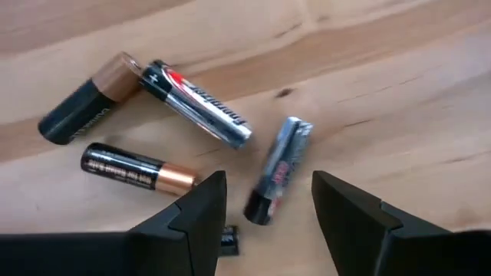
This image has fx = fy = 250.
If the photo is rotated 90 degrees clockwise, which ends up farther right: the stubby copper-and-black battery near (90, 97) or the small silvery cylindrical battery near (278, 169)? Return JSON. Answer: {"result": "the stubby copper-and-black battery"}
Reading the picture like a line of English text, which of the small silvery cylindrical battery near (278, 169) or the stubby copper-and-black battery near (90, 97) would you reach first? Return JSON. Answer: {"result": "the stubby copper-and-black battery"}
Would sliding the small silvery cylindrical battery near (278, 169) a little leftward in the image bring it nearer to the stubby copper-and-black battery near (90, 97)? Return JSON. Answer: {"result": "yes"}
